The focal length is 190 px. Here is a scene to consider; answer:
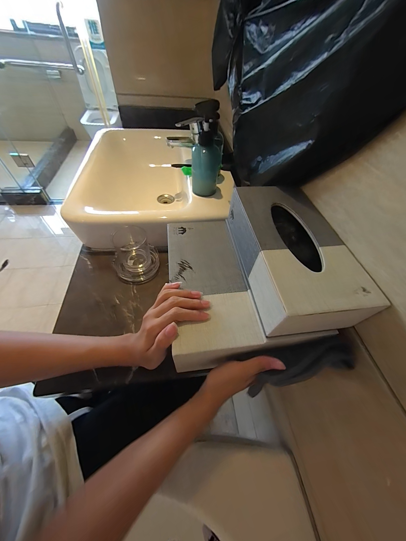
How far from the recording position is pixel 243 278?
31.2 cm

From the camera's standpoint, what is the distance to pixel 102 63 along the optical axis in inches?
68.41

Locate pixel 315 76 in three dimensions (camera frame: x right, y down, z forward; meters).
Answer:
(0.126, -0.219, 0.214)

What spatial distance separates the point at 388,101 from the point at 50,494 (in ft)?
2.00

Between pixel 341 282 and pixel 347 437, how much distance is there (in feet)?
1.79

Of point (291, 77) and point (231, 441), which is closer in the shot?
point (291, 77)

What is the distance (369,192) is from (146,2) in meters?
1.05

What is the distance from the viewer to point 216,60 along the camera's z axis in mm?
575

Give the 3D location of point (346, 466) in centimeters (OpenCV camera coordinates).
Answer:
(33.5, 45.6, 44.4)

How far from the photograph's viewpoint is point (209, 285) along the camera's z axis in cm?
30.3

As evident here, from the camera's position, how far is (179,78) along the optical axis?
0.92 metres

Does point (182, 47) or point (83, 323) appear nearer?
point (83, 323)

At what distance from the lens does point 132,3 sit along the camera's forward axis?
680 mm

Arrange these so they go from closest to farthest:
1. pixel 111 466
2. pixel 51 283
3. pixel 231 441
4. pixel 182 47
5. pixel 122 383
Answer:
pixel 111 466
pixel 122 383
pixel 231 441
pixel 182 47
pixel 51 283

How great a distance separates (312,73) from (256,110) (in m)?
0.12

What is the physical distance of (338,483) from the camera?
0.42m

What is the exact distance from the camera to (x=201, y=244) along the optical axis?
362 mm

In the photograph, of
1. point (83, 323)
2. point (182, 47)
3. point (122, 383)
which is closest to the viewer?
point (122, 383)

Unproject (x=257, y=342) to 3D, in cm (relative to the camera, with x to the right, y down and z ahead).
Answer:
(7.2, 9.4, 24.9)

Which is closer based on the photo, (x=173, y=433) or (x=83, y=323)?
(x=173, y=433)

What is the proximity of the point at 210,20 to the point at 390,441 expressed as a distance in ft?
4.63

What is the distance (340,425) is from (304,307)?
22.76 inches

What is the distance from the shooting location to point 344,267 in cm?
23.2
